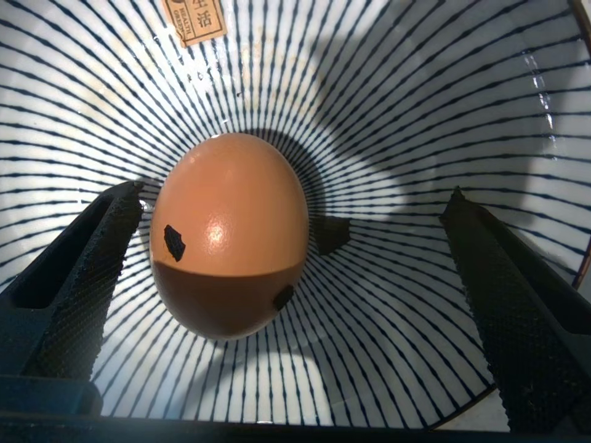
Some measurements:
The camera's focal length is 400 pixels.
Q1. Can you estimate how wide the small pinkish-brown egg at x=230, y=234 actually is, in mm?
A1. Around 38mm.

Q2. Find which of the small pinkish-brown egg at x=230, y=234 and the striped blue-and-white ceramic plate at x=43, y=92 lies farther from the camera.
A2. The striped blue-and-white ceramic plate.

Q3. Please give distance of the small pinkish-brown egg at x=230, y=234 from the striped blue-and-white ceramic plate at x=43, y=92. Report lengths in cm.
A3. Around 7.2cm.

